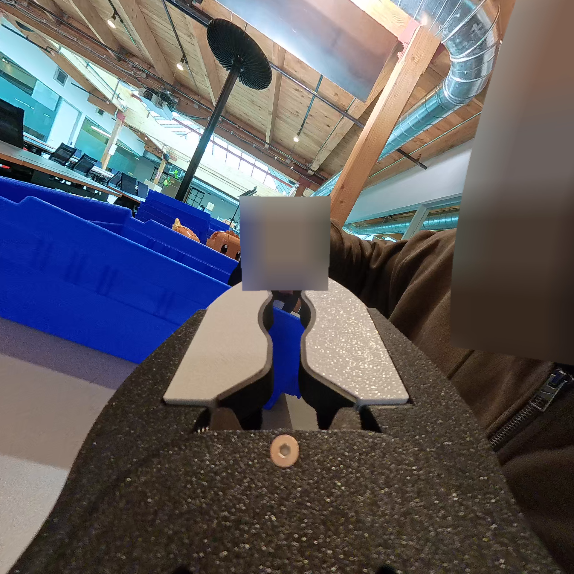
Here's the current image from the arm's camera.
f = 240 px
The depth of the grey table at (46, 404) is 0.15 m.
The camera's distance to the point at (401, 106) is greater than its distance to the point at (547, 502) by 1.58 m.
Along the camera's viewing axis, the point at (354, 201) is 1.85 m out.
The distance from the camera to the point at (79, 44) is 4.60 m.
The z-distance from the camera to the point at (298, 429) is 0.24 m.
